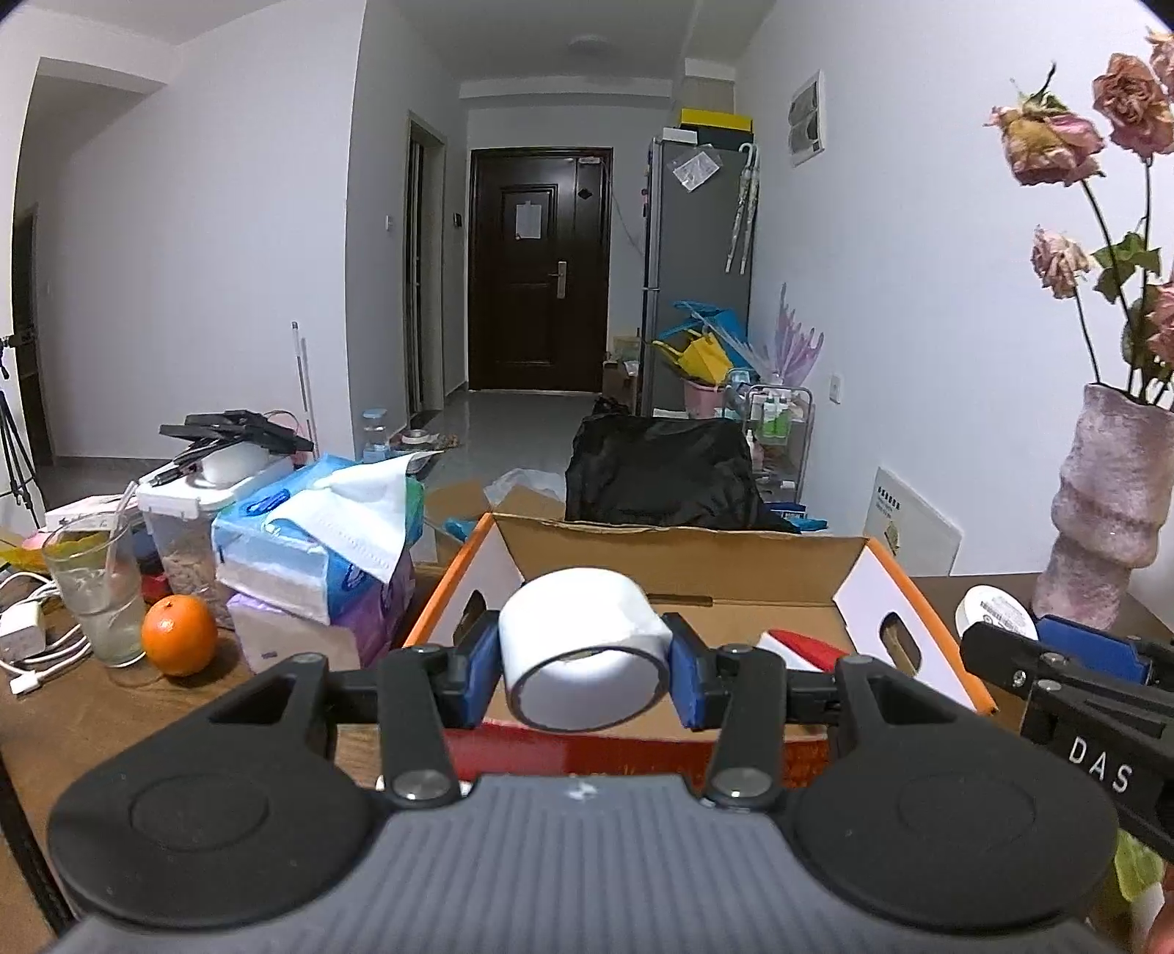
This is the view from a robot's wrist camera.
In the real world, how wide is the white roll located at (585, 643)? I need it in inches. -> About 1.6 in.
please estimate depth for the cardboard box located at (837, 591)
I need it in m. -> About 0.442 m.
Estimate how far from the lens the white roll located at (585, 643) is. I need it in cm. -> About 11.8 cm.
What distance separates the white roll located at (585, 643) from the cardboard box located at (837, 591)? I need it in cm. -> About 39.7 cm.
